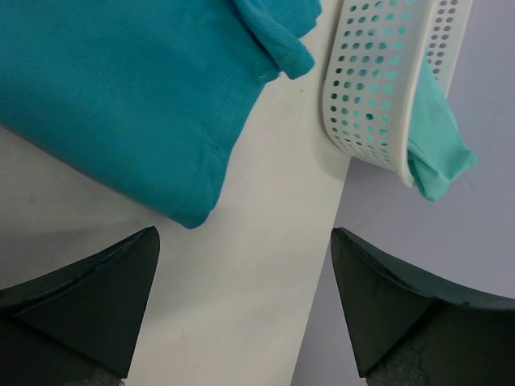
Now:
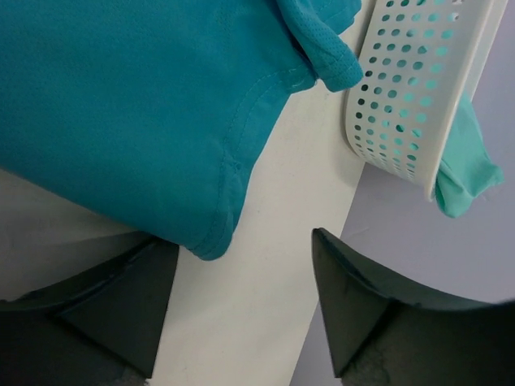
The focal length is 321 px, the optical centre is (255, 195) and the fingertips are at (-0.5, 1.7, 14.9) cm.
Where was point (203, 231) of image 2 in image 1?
[182, 199]
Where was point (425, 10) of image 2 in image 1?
[382, 12]
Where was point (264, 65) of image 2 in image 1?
[233, 61]
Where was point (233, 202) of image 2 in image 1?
[213, 177]
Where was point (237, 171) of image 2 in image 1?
[216, 151]
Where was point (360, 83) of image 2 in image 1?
[332, 79]
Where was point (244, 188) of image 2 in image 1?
[223, 167]
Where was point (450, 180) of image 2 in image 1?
[426, 165]
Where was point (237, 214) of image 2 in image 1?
[217, 188]
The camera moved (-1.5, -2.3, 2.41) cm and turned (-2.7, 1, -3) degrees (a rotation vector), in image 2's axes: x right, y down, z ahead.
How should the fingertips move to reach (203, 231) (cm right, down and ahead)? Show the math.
Match in image 1: (182, 199)
Lens distortion: small
Without the rotation = (182, 199) rotated by (2.7, -1, 3) degrees = (176, 180)
Shift in y = 180 − 231 = -51 px
Pixels from centre = 180 − 195 = -15 px
Depth = (focal length × move down − pixels from centre × move ahead) ÷ shift = (321 × (-2.3) − (-15) × 2.41) ÷ (-51) = (-738.3 − (-36.15)) ÷ (-51) = -702.15 ÷ (-51) = 13.8 cm
Right of the camera = (x − centre x) × depth ÷ focal length = (203 − 255) × 13.8 ÷ 321 = -2.2 cm
Down from the camera = (y − centre y) × depth ÷ focal length = (231 − 195) × 13.8 ÷ 321 = 1.5 cm
From the fingertips = (right, down, depth) − fingertips = (-2.2, 1.5, 13.8) − (-0.5, 1.7, 14.9) = (-1.7, -0.2, -1.1) cm
If I closed now, would that point be between the fingertips? maybe
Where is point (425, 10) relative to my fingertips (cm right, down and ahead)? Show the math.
Match in image 1: (382, 12)
Lens distortion: small
Without the rotation = (382, 12) rotated by (2.7, -1, 3) degrees = (389, 0)
Shift in x = 389 − 425 = -36 px
Pixels from centre = 389 − 255 = 134 px
Depth = (focal length × move right − pixels from centre × move ahead) ÷ shift = (321 × (-1.5) − 134 × 2.41) ÷ (-36) = (-481.5 − 322.94) ÷ (-36) = -804.44 ÷ (-36) = 22.3 cm
Right of the camera ≈ 11.9 cm
Down from the camera ≈ -13.0 cm
From the fingertips = (right, down, depth) − fingertips = (11.9, -13.0, 22.3) − (-0.5, 1.7, 14.9) = (12.4, -14.7, 7.4) cm
If I closed now, would that point be between the fingertips? no
